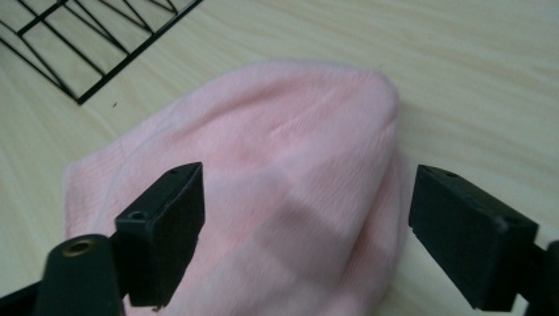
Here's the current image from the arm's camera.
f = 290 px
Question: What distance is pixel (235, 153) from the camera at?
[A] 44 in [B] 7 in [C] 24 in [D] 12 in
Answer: B

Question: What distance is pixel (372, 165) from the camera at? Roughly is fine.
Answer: 5 in

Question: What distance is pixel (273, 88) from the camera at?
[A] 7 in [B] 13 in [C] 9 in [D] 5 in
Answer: A

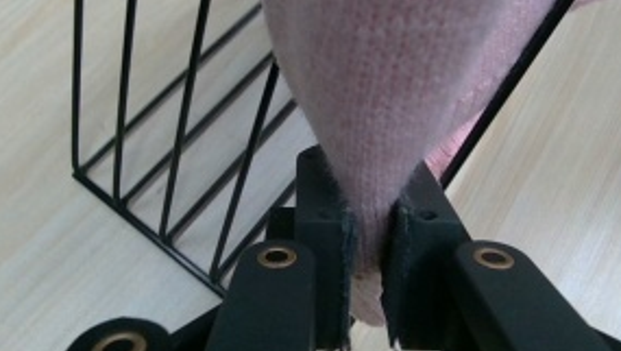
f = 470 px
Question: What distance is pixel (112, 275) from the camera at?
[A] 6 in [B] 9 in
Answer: B

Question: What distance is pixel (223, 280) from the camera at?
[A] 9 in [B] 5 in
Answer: A

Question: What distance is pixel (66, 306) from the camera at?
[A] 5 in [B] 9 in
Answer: B

